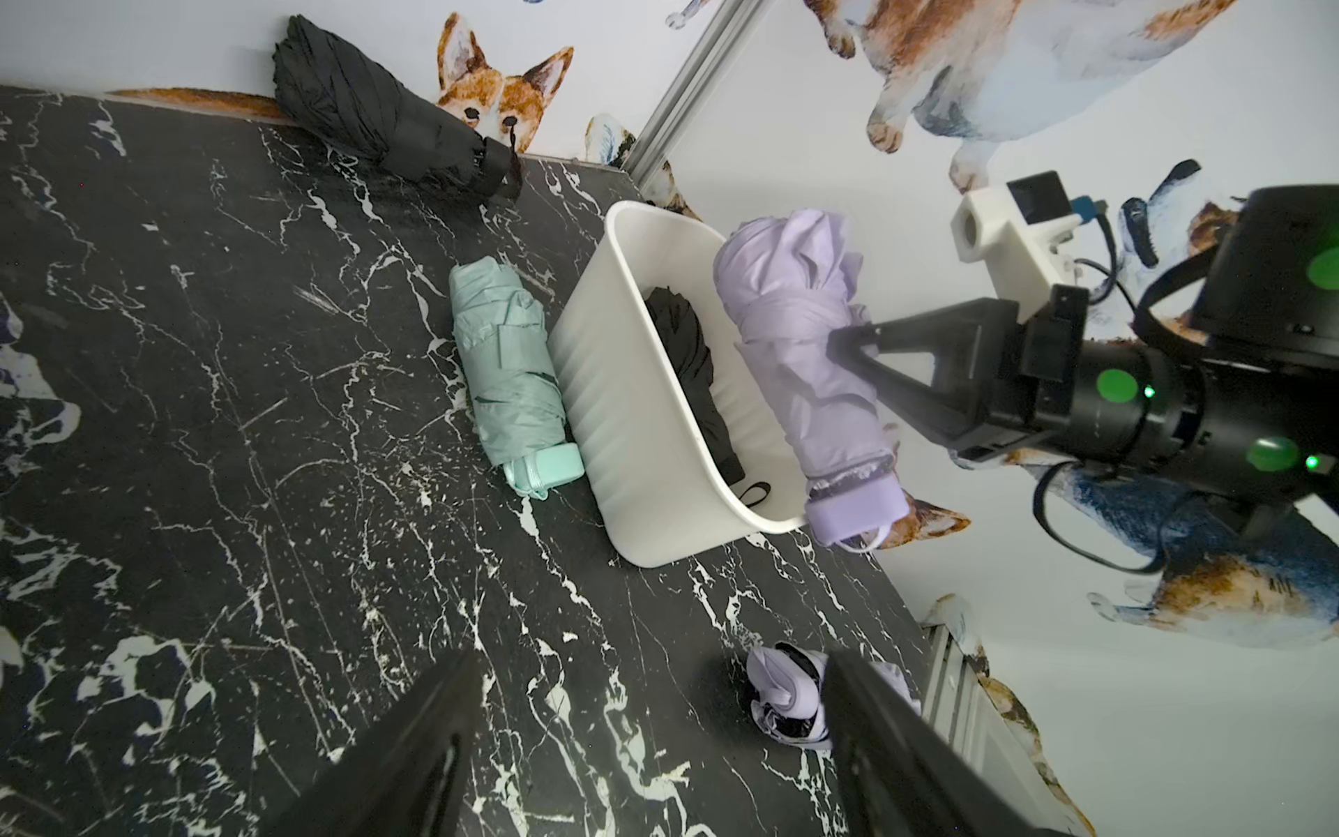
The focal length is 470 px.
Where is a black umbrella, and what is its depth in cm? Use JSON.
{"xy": [337, 91], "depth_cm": 32.3}
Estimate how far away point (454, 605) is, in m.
0.28
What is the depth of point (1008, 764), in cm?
53.2
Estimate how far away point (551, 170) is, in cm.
54.4
